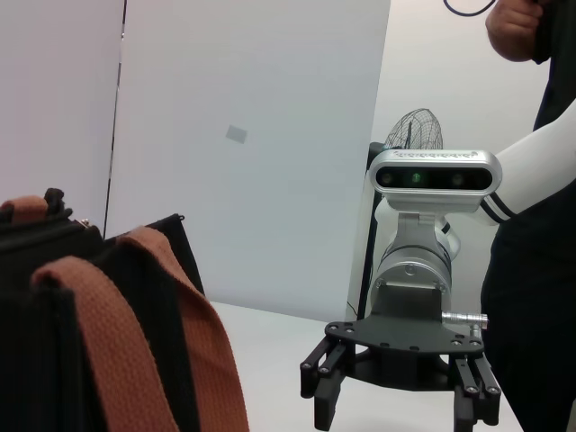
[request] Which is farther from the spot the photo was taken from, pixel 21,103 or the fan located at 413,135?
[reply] Looks like the fan located at 413,135.
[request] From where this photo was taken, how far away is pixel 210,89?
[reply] Roughly 82.0 cm.
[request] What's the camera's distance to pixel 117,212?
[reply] Estimated at 87.4 cm.
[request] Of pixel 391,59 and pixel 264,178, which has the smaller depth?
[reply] The nearer one is pixel 264,178.
